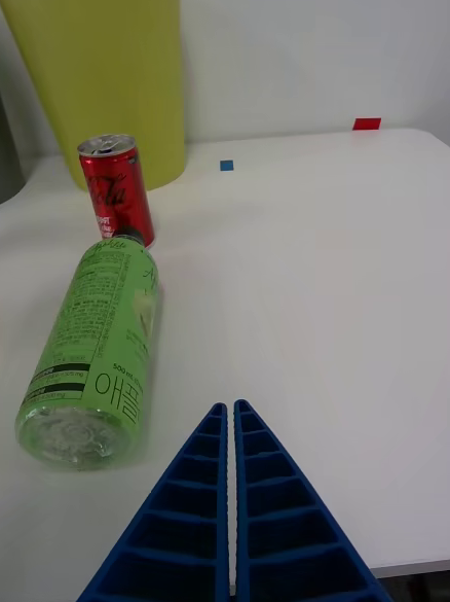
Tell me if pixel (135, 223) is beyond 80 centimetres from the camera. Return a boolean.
False
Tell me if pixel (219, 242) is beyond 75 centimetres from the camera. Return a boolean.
False
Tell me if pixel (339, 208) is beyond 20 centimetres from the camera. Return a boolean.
True
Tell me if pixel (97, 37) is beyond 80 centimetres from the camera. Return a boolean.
False
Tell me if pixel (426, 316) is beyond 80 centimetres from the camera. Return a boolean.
False
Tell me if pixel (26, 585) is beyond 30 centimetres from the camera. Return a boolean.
False
